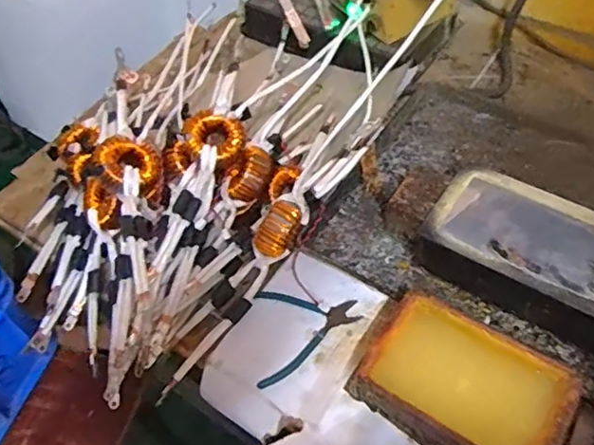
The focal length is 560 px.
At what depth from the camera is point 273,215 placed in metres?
0.71

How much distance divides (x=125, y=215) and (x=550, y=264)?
0.50m

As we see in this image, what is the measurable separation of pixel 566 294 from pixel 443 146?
0.35 meters

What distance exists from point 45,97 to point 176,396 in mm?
1179

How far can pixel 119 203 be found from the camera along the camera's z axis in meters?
0.75

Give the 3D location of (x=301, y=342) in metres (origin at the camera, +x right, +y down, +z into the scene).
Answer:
(0.005, 0.146, 0.686)

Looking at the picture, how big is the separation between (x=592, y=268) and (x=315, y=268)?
337mm

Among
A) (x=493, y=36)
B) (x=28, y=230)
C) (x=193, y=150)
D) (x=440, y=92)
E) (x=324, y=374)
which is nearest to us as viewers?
(x=324, y=374)

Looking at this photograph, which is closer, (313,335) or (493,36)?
(313,335)

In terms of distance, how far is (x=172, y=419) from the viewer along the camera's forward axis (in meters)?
1.03

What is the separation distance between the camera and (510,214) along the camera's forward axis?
67.8 cm

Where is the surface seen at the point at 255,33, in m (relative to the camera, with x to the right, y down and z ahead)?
(-0.082, -0.376, 1.129)

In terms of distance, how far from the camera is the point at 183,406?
1034 mm

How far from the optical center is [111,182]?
0.75m

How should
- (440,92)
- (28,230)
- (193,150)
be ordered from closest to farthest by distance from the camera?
(193,150) → (28,230) → (440,92)

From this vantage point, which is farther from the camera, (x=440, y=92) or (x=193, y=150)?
(x=440, y=92)

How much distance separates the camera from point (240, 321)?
708mm

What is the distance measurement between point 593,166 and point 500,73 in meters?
0.26

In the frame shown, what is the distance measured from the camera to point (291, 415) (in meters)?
0.63

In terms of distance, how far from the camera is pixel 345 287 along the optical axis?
2.393ft

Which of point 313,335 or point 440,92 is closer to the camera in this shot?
point 313,335

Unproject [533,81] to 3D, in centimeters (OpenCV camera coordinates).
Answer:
(41.6, -24.9, 97.3)

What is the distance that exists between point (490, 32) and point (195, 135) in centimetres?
63.7
